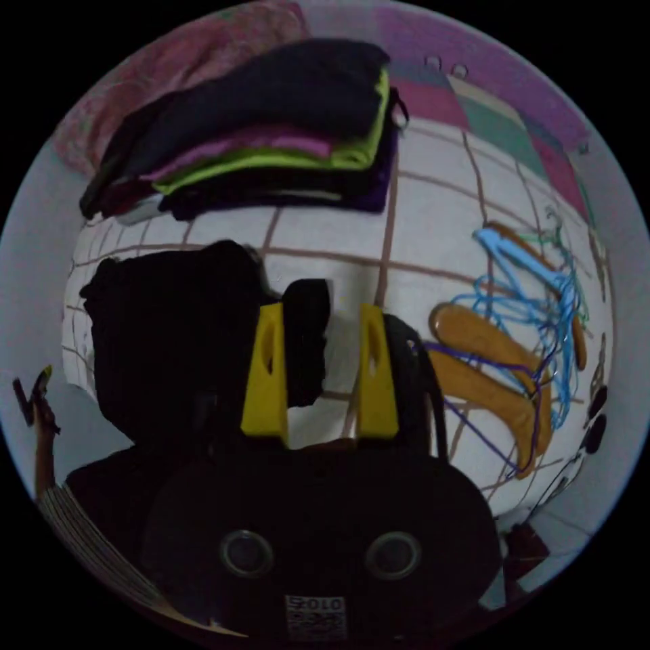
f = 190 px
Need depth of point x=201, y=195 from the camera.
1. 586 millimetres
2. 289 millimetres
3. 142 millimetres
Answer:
2. 289 millimetres
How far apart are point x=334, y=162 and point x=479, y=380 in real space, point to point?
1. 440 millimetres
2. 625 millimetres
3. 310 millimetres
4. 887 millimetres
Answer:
1. 440 millimetres
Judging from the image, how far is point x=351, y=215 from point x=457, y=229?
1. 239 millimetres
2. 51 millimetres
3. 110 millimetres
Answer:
1. 239 millimetres
